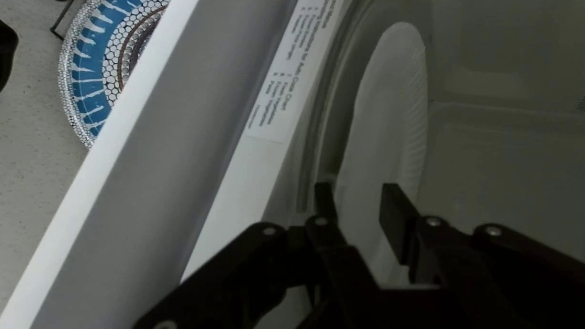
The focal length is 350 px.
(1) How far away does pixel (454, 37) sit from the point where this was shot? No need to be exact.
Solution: 0.36 m.
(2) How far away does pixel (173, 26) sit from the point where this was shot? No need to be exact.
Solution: 0.16 m.
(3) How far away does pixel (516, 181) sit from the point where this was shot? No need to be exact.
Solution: 0.41 m.
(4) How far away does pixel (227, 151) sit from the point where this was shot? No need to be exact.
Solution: 0.18 m.
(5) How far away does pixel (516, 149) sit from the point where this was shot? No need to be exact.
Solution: 0.42 m.
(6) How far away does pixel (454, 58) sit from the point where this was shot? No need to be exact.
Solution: 0.39 m.
